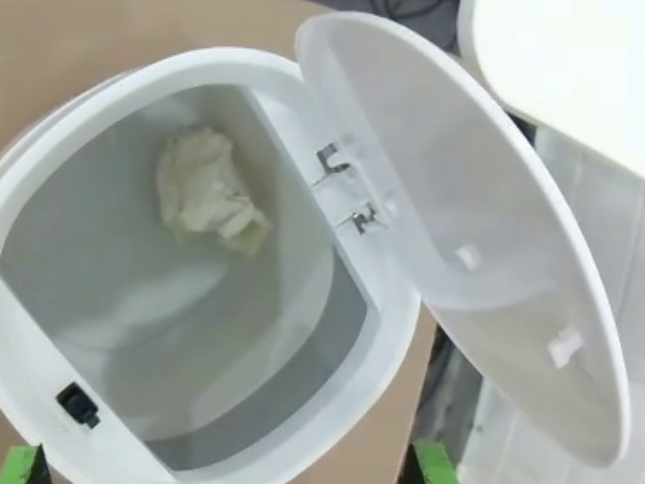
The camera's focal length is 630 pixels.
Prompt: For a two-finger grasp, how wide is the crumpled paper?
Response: About 4.0cm.

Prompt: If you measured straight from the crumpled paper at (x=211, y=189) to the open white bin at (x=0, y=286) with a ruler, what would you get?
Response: About 13.2cm.

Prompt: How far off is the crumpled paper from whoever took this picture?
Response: About 27.2cm.

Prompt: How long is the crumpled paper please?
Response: About 5.8cm.

